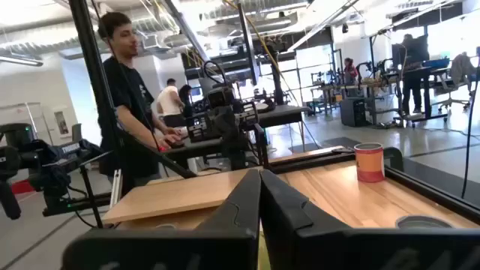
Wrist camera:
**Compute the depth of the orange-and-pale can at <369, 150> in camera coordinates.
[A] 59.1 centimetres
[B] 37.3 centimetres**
[A] 59.1 centimetres

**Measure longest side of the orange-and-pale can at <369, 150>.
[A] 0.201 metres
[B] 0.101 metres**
[B] 0.101 metres

